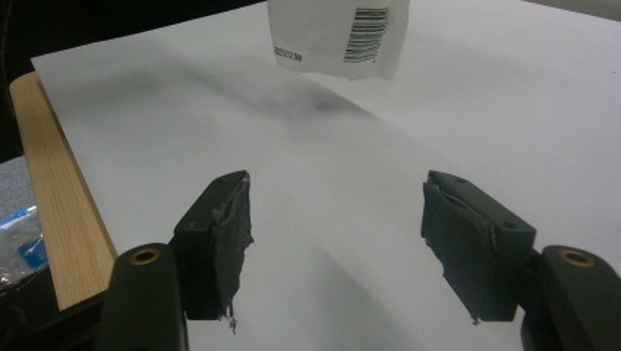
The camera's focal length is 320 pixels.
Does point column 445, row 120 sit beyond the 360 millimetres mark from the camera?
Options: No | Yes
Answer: No
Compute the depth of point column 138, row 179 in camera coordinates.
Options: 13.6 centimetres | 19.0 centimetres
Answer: 19.0 centimetres
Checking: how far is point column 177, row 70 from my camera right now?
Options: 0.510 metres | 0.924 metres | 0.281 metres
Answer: 0.281 metres
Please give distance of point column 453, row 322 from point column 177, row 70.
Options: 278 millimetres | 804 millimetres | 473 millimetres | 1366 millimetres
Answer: 278 millimetres
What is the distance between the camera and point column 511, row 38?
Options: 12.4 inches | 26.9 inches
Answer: 12.4 inches
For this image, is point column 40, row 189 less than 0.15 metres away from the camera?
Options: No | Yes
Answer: No
